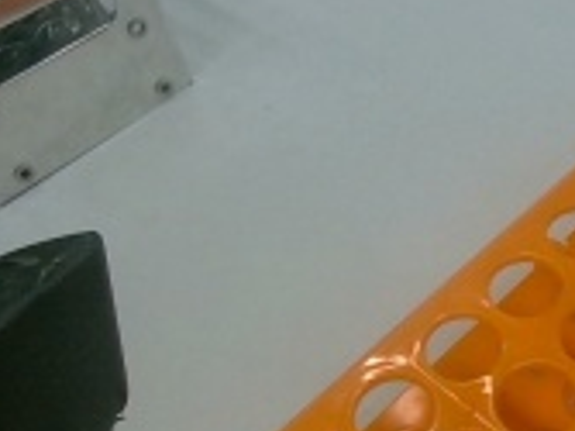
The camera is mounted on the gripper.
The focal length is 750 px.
Compute the depth difference, the spot at (228, 70) minus the spot at (60, 356).

Roughly 28.7cm farther from the camera.

does the spot at (160, 429) sit closer to the lens than the spot at (118, 181) does

yes

Answer this for the image: the spot at (94, 87) closer to the camera than the spot at (273, 1)?

yes

Give the depth of the spot at (304, 15) relative to the camera.

It's 38.6cm away.

Taking depth into account, what's the distance between the spot at (94, 87) and the spot at (273, 1)?

My estimate is 11.3cm.

